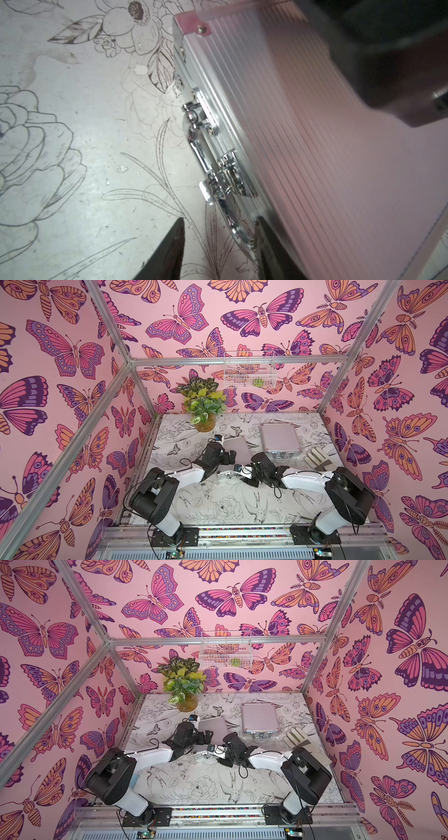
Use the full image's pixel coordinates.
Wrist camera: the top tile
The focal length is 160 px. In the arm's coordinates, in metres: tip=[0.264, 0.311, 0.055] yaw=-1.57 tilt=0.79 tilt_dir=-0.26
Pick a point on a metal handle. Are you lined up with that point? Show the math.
Metal handle: pixel (201, 155)
Spot straight below the gripper: (208, 215)
Offset right in the picture ≈ -0.010 m
Offset up in the picture ≈ 0.045 m
Picture right, in the arm's axes = (cos(yaw), sin(yaw)) = (cos(-1.57), sin(-1.57)) = (0.001, -1.000)
Picture up, in the arm's axes = (-sin(yaw), cos(yaw)) = (1.000, 0.001)
Move = offset right * picture right + offset up * picture up = -0.010 * (0.001, -1.000) + 0.045 * (1.000, 0.001) = (0.045, 0.010) m
Target = tip + move = (0.264, 0.311) + (0.045, 0.010) = (0.309, 0.321) m
Distance to move = sqrt(0.045^2 + 0.010^2) = 0.046 m
Lined up (within 0.02 m)? 0.046 >= 0.02, so no
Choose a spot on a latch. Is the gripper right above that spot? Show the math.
Latch: pixel (232, 174)
Spot straight below the gripper: (208, 215)
Offset right in the picture ≈ 0.007 m
Offset up in the picture ≈ 0.029 m
Picture right, in the arm's axes = (cos(yaw), sin(yaw)) = (cos(-1.57), sin(-1.57)) = (0.001, -1.000)
Picture up, in the arm's axes = (-sin(yaw), cos(yaw)) = (1.000, 0.001)
Move = offset right * picture right + offset up * picture up = 0.007 * (0.001, -1.000) + 0.029 * (1.000, 0.001) = (0.029, -0.007) m
Target = tip + move = (0.264, 0.311) + (0.029, -0.007) = (0.293, 0.304) m
Distance to move = sqrt(0.029^2 + (-0.007)^2) = 0.030 m
Lined up (within 0.02 m)? 0.030 >= 0.02, so no
